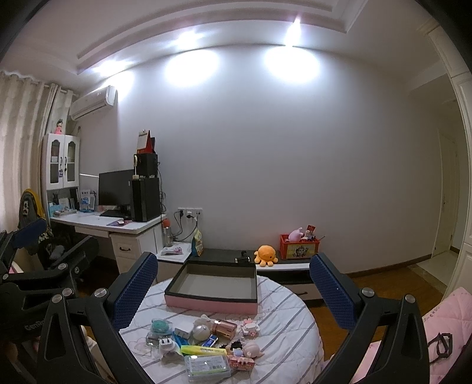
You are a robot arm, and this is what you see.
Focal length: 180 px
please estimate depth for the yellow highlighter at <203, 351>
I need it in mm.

Estimated at 287 mm.

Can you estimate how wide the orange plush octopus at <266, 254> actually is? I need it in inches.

Approximately 6.9 in.

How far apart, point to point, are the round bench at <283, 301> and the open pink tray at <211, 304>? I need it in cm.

Around 22.4 cm.

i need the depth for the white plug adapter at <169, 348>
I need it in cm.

27.0 cm or so.

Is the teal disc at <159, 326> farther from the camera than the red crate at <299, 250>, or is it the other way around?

The red crate is the more distant one.

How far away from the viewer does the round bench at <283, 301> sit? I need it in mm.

I'd say 493 mm.

